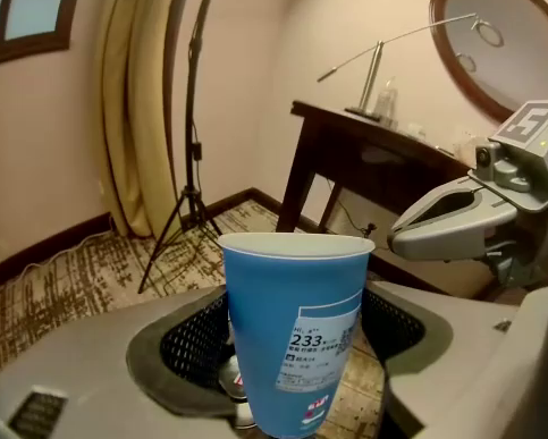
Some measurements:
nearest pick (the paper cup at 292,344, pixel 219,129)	the paper cup at 292,344
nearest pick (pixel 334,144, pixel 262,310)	pixel 262,310
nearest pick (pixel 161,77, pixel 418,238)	pixel 418,238
